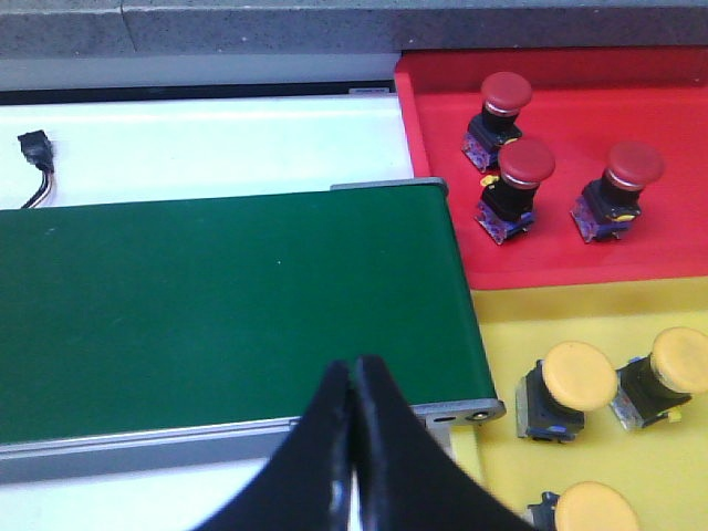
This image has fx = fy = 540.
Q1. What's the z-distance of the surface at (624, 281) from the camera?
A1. 0.368 metres.

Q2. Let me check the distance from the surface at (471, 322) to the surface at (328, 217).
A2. 0.111 metres.

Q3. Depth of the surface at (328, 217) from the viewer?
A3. 0.349 metres.

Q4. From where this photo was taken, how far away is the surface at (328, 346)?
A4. 0.300 metres.

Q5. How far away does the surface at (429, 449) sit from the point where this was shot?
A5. 0.078 metres.

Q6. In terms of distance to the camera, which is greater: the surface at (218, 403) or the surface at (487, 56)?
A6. The surface at (487, 56).

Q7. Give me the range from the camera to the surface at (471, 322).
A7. 0.312 metres.

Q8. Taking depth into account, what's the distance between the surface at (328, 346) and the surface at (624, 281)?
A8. 0.210 metres.

